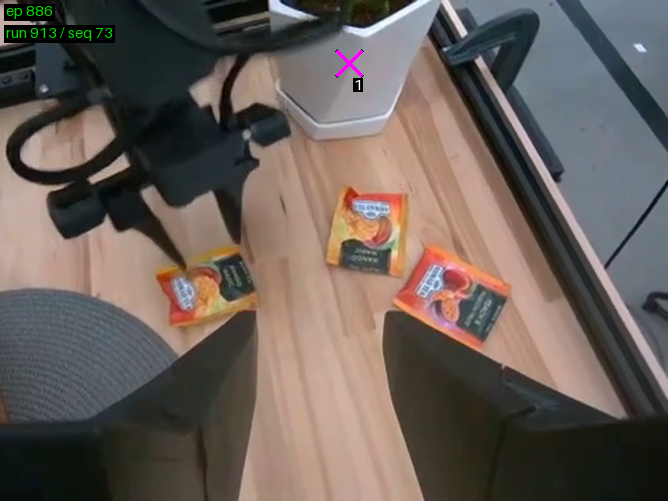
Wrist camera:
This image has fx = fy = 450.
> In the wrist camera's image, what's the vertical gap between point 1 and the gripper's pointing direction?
up 7.1 cm
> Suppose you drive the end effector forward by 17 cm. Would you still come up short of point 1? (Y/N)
Y
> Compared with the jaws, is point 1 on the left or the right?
right
